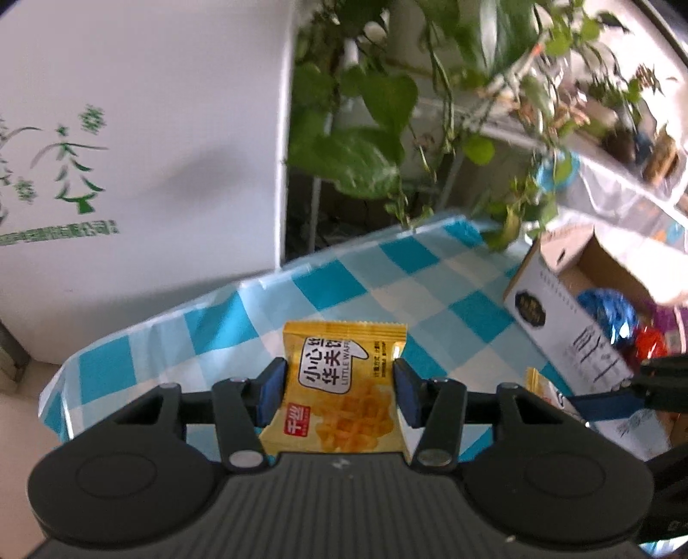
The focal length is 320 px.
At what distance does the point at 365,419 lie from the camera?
4.90 inches

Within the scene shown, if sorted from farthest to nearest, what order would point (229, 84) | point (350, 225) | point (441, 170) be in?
point (350, 225) > point (441, 170) > point (229, 84)

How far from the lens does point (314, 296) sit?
0.292 m

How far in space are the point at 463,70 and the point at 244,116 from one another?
0.212 m

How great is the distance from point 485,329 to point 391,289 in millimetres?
100

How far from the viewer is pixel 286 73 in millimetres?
177

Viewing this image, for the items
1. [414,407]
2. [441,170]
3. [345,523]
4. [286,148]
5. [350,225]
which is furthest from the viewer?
[350,225]

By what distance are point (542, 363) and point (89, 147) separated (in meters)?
0.439

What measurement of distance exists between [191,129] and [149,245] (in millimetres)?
123

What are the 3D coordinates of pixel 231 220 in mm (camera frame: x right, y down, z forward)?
(-91, -58, 257)

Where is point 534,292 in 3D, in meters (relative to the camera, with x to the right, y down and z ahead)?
(0.182, 0.003, 0.260)

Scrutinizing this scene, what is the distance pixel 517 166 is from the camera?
0.331 m

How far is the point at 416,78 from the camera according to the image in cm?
27.5

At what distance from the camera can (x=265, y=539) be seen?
0.126 ft

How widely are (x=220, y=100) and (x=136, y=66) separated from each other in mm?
71

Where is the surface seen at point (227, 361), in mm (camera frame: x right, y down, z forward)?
(-86, 55, 230)

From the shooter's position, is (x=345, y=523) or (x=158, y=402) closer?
(x=345, y=523)

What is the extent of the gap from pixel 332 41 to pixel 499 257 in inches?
12.78

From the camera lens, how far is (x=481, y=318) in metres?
0.293

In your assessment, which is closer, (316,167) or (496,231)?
(316,167)

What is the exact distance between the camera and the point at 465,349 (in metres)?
0.264

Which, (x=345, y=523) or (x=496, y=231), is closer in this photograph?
(x=345, y=523)

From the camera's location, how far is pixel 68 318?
318mm
